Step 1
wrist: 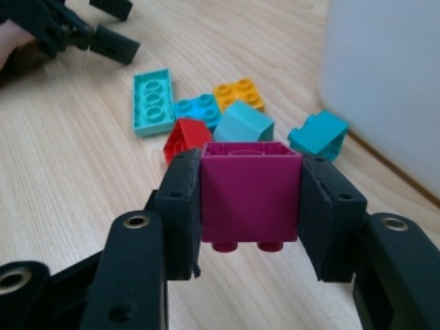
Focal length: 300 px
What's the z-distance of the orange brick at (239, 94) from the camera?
8.7 inches
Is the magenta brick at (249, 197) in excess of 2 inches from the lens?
yep
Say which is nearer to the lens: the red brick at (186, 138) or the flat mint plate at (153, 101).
the red brick
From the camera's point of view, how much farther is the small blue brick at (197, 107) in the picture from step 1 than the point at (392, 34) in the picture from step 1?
3.2 inches
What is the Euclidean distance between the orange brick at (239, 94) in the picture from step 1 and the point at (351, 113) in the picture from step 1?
3.1 inches
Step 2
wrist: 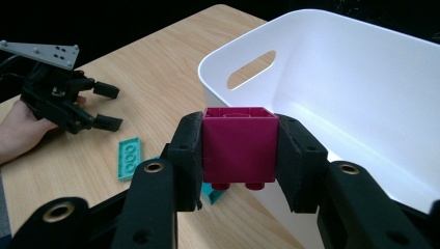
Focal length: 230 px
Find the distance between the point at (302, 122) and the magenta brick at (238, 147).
10.5 inches
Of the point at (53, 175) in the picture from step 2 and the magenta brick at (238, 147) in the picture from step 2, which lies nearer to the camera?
the magenta brick at (238, 147) in the picture from step 2
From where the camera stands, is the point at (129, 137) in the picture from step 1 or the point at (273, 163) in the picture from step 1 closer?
the point at (273, 163) in the picture from step 1
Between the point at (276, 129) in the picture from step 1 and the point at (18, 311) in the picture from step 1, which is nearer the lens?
the point at (18, 311) in the picture from step 1
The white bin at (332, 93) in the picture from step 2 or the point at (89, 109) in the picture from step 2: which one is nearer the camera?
the white bin at (332, 93) in the picture from step 2
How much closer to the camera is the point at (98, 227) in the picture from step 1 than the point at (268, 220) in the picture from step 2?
2.6 inches
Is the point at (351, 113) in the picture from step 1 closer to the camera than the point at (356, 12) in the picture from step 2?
yep
